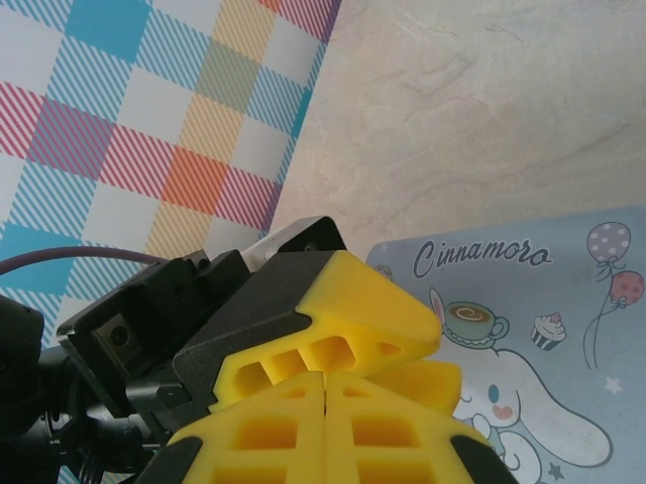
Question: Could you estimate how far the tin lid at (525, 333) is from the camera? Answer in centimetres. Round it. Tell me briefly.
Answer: Somewhere near 18 cm.

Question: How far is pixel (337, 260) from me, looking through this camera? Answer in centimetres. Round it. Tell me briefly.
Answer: 12 cm, roughly.

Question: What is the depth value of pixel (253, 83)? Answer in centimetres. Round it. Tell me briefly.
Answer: Roughly 66 cm.

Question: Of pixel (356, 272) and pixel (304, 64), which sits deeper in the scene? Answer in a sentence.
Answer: Pixel (304, 64) is further away.

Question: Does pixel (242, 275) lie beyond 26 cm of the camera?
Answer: no

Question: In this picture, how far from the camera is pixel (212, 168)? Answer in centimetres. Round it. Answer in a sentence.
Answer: That's 65 cm.

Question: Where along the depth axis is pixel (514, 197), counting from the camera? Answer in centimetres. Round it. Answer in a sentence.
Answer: It's about 28 cm away.

